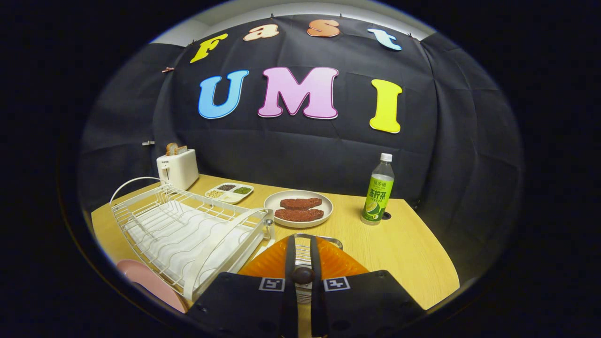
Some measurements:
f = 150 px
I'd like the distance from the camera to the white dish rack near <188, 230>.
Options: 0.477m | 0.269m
0.269m
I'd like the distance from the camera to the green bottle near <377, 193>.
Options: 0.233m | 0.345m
0.345m
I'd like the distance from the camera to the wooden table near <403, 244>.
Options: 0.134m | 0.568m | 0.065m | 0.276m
0.276m
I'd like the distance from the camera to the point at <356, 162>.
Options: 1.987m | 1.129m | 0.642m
0.642m
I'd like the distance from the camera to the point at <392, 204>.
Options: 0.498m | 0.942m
0.498m
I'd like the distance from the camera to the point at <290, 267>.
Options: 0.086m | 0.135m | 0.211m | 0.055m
0.086m
